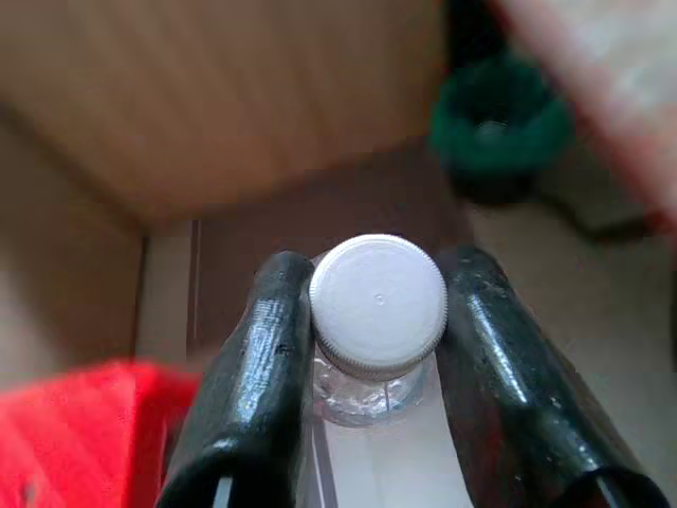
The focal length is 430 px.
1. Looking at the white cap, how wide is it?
1.0 inches
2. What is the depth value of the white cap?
3.3 inches
